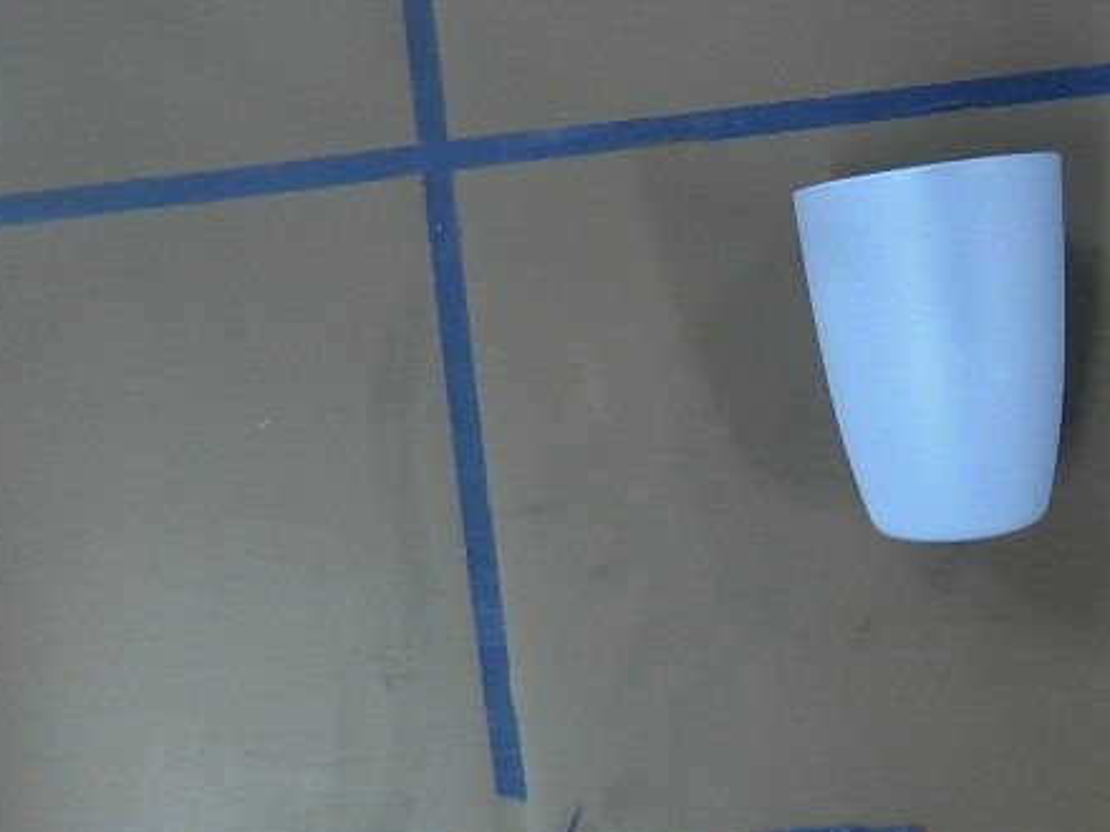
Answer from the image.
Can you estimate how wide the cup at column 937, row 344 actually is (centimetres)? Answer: The cup at column 937, row 344 is approximately 6.9 centimetres in width.
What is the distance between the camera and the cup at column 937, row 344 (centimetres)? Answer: In camera coordinates, the cup at column 937, row 344 has a depth of 32.3 centimetres.
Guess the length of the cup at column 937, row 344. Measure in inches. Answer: The actual length of the cup at column 937, row 344 is close to 4.2 inches.
